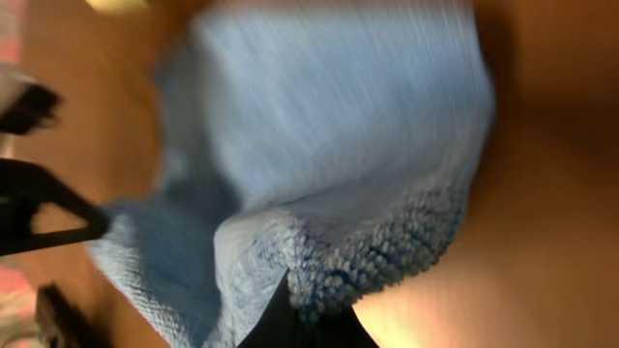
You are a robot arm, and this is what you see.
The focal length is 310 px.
* **point (490,137) depth (from camera):** 15 centimetres.
* **point (28,223) ↔ point (384,71) distance:** 27 centimetres.
* **farther of point (384,71) and point (576,325):** Point (384,71).
